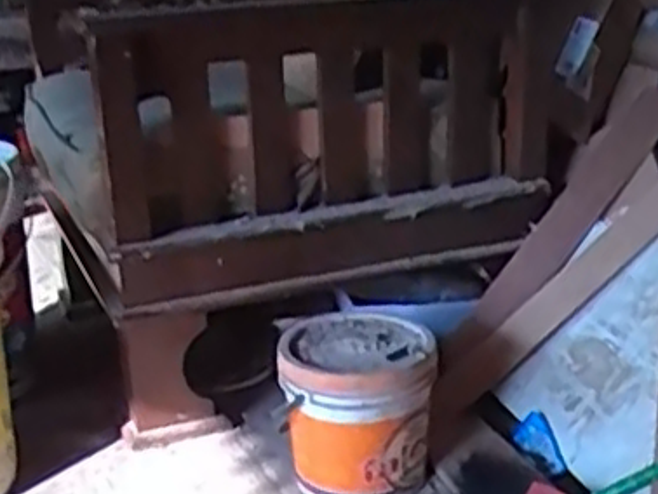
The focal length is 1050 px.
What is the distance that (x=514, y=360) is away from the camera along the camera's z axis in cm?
150.0

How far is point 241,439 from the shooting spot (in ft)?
4.990

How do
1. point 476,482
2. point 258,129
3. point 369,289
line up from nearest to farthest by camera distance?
point 476,482, point 258,129, point 369,289

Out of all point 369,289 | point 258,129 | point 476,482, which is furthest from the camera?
point 369,289

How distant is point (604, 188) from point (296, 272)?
0.489 m

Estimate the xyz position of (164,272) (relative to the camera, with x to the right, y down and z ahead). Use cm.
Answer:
(-22.4, 3.5, 143.4)

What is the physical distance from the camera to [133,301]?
4.752 ft

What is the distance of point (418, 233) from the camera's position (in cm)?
153.9

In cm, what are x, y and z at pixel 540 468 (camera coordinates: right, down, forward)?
(28.0, 29.4, 136.8)

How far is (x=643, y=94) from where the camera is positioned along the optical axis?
168.0 cm

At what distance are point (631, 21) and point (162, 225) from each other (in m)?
0.835

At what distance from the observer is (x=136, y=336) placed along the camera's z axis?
1476 mm

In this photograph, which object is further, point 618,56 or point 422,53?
point 618,56

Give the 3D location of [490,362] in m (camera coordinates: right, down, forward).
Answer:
(0.234, 0.168, 1.510)

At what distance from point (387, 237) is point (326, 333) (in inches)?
8.47

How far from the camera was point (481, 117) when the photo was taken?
1603 millimetres

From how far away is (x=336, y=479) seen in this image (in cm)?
133.1

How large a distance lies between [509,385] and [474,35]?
0.524 meters

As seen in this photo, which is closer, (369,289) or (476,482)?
(476,482)

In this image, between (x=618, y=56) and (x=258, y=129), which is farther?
(x=618, y=56)

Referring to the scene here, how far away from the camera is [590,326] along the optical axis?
57.40 inches

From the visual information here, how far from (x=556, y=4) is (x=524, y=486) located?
0.739 m

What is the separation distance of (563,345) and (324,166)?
0.431 metres
